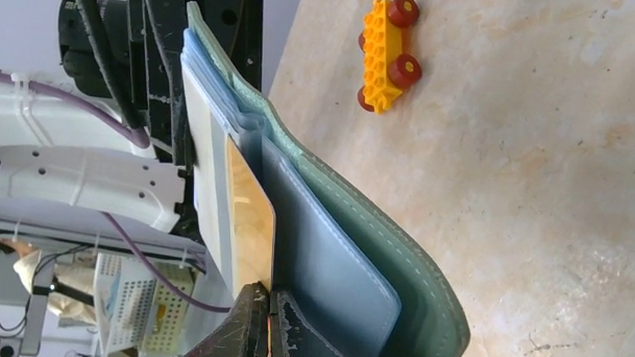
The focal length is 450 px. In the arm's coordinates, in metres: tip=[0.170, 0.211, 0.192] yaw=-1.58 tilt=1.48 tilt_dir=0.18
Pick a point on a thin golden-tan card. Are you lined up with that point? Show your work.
Thin golden-tan card: at (252, 219)
Where the gripper would land if lowered vertically: (607, 348)
Gap right in the image ≈ 0.021 m, ignoring height (the point only appears left of the landing spot because of the viewpoint)
Gap up in the image ≈ 0.013 m
Image right, in the arm's axes = (cos(yaw), sin(yaw)) = (cos(-1.58), sin(-1.58)) = (-0.009, -1.000)
Image up, in the arm's axes = (-sin(yaw), cos(yaw)) = (1.000, -0.009)
Move = gap right × image right + gap up × image up = 0.021 × (-0.009, -1.000) + 0.013 × (1.000, -0.009) = (0.013, -0.021) m
New position = tip + move = (0.170, 0.211) + (0.013, -0.021) = (0.183, 0.190) m
Length of the move = √(0.013² + (-0.021)²) = 0.025 m
Lined up (within 0.02 m)? 0.025 ≥ 0.02, so no
